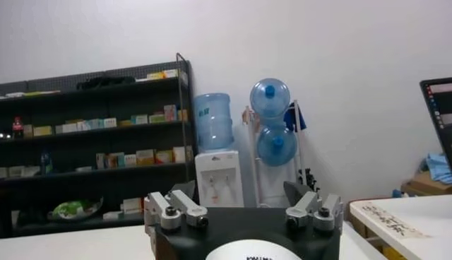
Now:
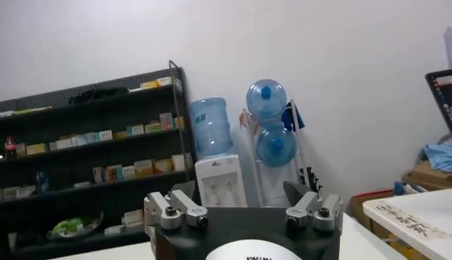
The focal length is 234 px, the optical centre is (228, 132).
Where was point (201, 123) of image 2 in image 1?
[204, 118]
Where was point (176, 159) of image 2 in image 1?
[177, 151]
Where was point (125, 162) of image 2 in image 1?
[127, 151]
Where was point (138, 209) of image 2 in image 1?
[137, 197]
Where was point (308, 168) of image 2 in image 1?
[307, 169]
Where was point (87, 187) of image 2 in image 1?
[89, 172]
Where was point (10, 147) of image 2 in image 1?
[18, 127]
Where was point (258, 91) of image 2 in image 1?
[263, 89]
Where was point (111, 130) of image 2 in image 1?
[116, 118]
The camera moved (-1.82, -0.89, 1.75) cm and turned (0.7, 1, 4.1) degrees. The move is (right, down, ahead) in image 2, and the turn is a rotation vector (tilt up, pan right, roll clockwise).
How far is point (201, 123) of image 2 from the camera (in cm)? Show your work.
Same point in image 1: (204, 118)
Lens distortion: small
Without the rotation = (204, 118) rotated by (-0.7, -1, -4.1) degrees = (199, 123)
Shift in x = 199 - 201 = -2 px, too small to triangulate
Estimated depth ≈ 162.4 cm
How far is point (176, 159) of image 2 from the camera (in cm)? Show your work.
Same point in image 1: (177, 151)
Lens distortion: small
Without the rotation = (177, 151) rotated by (-0.7, -1, -4.1) degrees = (174, 158)
Shift in x = 174 - 176 = -2 px, too small to triangulate
Estimated depth ≈ 169.1 cm
